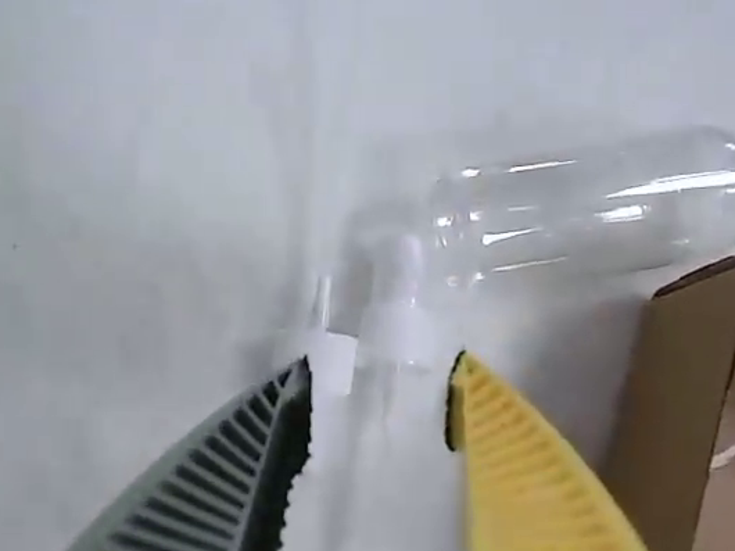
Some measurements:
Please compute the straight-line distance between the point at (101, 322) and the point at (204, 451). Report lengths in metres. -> 0.094
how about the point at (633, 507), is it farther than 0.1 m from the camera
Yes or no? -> yes
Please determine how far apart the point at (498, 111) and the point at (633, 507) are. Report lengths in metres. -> 0.133
